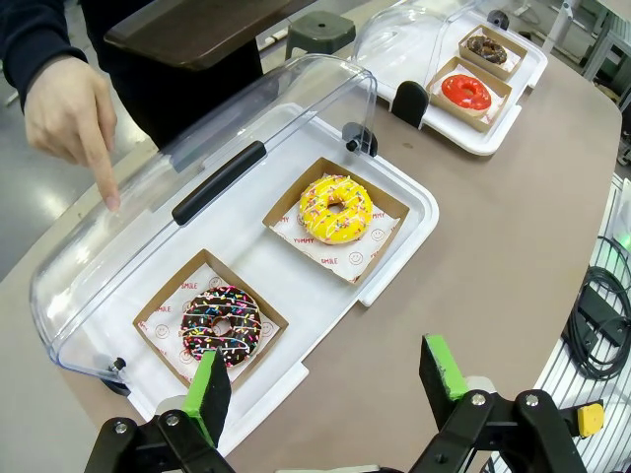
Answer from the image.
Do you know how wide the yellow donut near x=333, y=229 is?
3.6 inches
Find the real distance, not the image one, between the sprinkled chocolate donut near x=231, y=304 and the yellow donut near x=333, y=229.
6.0 inches
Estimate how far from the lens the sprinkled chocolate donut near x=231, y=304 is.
15.1 inches
